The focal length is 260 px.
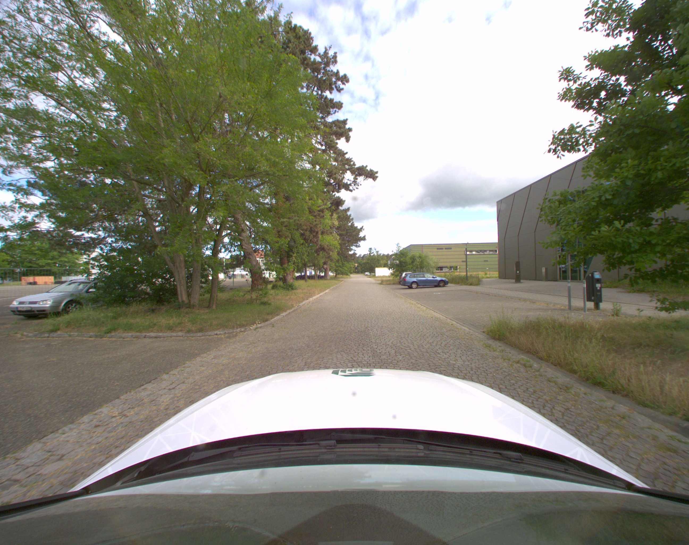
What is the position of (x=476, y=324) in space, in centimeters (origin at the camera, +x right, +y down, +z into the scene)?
(388, 160, 784)

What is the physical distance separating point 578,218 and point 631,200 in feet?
2.89

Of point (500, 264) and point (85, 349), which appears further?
point (500, 264)

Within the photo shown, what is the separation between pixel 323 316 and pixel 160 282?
24.5ft

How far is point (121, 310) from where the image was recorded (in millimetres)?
8837

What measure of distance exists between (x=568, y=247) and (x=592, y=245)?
113 cm

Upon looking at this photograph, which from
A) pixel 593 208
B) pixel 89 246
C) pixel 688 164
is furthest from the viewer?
pixel 89 246

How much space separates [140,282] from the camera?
31.5 feet

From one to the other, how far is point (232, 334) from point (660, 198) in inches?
392

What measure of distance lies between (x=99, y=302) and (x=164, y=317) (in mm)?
4313

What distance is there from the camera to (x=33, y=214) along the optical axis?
793cm

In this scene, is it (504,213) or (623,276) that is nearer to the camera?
(623,276)

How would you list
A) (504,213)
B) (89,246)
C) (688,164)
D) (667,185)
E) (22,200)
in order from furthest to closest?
1. (504,213)
2. (89,246)
3. (22,200)
4. (667,185)
5. (688,164)

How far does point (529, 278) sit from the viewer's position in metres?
27.4

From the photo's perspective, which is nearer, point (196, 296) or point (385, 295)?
point (196, 296)

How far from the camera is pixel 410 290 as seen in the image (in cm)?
2254

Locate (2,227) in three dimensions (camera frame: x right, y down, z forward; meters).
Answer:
(-10.11, -1.26, 7.52)

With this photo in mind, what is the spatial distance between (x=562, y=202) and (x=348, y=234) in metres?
35.8

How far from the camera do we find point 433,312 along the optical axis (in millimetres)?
10268

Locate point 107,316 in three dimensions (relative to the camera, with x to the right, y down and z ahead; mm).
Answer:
(-7321, 1345, 7801)

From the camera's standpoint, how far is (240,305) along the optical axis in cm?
1187

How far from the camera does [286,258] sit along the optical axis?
1923 centimetres

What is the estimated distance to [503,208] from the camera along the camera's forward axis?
105 ft
